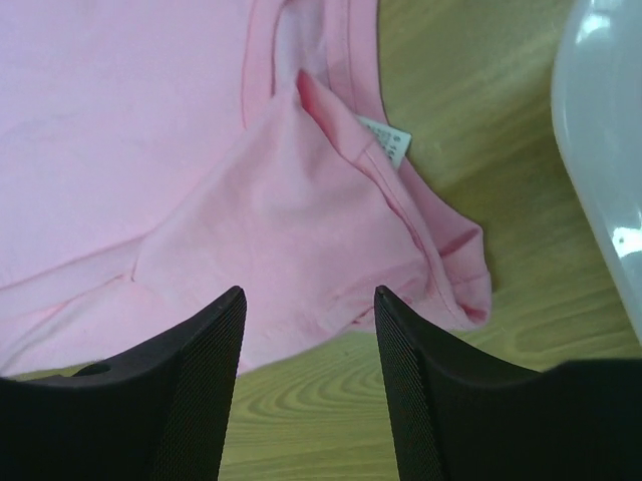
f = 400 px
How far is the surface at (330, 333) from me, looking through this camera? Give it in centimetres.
24.4 cm.
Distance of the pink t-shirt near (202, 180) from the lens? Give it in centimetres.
25.3 cm.
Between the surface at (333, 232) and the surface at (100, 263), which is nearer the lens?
The surface at (333, 232).
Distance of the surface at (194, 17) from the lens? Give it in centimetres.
22.1 cm.
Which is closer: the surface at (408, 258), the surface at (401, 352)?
The surface at (401, 352).
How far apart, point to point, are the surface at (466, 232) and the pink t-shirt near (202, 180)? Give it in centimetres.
16.4 cm.
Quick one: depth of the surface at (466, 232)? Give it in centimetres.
19.0 cm.
